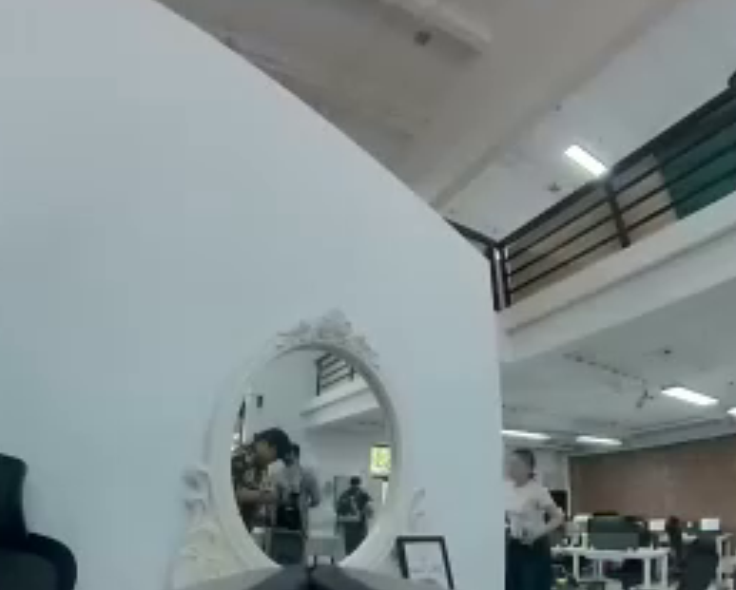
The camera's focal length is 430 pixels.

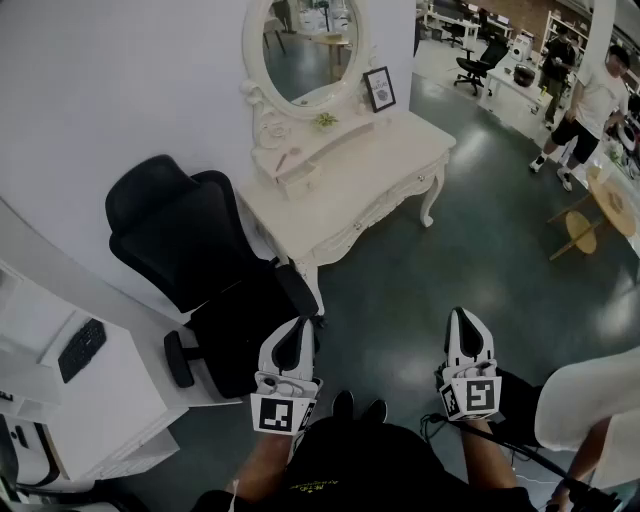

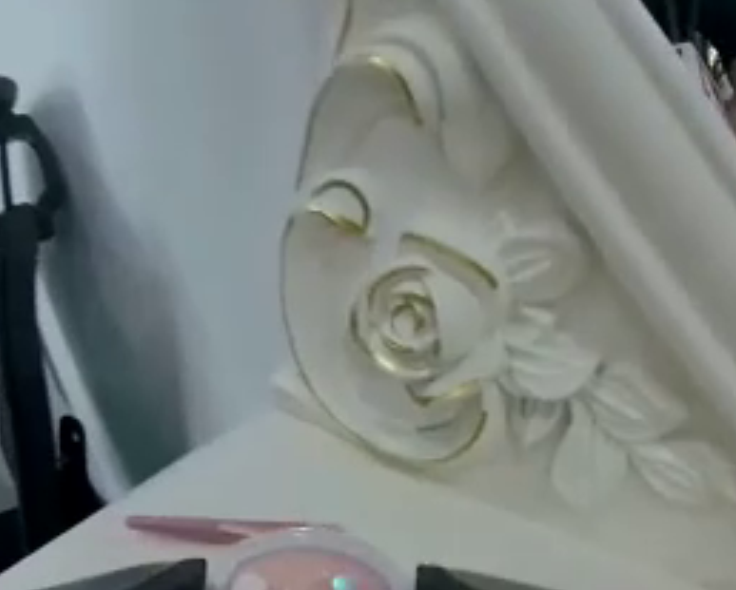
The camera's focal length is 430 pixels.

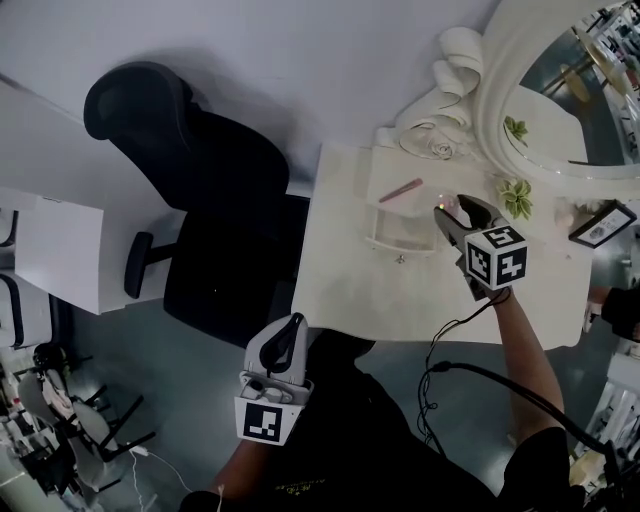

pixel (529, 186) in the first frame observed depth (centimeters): 558.3
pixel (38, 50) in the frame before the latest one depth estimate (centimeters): 40.4
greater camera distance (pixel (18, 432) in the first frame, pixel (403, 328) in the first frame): pixel (403, 328) in the first frame
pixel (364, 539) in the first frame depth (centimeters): 100.4
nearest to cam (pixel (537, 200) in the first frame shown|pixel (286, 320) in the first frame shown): pixel (286, 320) in the first frame shown
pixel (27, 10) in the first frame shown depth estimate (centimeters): 110.4
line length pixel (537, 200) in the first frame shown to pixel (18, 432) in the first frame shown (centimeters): 608.5
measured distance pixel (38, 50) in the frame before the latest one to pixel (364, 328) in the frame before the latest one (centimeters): 54.2
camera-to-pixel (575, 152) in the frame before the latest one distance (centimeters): 12.5
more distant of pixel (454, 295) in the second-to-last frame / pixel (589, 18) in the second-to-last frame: pixel (454, 295) in the second-to-last frame
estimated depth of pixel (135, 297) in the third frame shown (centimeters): 44.0
